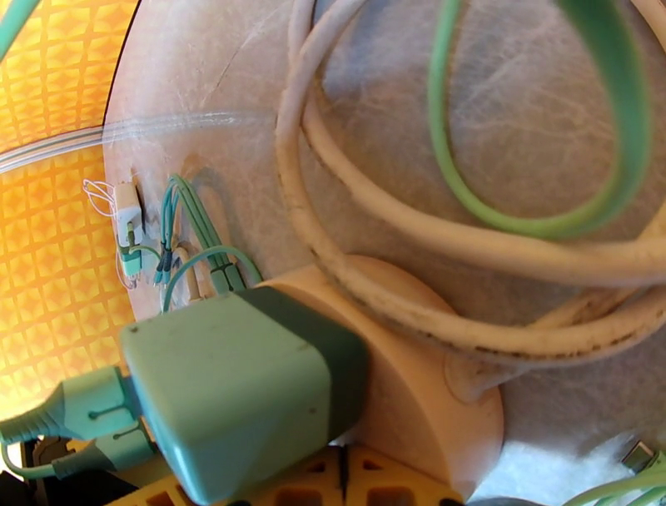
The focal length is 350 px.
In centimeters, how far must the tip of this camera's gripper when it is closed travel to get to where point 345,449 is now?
0.9

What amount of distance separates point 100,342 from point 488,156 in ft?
2.554

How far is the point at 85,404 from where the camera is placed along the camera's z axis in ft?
0.313

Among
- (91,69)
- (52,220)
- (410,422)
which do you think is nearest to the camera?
(410,422)

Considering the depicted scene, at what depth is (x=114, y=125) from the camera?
40.2 centimetres

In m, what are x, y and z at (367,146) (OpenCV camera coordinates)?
(0.006, -0.035, 0.094)

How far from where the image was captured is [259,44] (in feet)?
0.380

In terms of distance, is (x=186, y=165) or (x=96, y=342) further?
(x=96, y=342)

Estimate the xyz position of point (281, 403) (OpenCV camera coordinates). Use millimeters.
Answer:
(-12, 24, 60)

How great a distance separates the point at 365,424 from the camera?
0.263ft

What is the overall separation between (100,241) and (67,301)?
0.151m

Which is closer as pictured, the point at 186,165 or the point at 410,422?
the point at 410,422

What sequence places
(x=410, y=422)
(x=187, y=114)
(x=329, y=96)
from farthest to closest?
(x=187, y=114), (x=329, y=96), (x=410, y=422)

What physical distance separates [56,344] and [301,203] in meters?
0.751

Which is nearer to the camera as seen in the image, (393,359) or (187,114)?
(393,359)

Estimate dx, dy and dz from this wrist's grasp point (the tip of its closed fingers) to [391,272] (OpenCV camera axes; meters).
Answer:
(0.010, -0.049, 0.002)

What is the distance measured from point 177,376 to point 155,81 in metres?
0.270

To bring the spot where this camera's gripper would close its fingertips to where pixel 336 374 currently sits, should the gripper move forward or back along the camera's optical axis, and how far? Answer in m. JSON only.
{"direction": "back", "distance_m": 0.022}

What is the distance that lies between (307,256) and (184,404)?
83 mm

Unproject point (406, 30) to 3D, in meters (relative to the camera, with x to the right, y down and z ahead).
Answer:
(0.016, -0.063, 0.073)

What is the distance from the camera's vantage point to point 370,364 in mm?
75

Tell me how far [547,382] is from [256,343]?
2.72 inches

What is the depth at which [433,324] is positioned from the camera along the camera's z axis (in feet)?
0.214

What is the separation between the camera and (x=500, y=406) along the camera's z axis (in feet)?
0.272

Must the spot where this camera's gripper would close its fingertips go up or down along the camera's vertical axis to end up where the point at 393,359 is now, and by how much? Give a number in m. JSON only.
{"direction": "up", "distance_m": 0.031}

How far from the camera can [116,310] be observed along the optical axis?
0.625 metres

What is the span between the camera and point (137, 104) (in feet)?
0.897
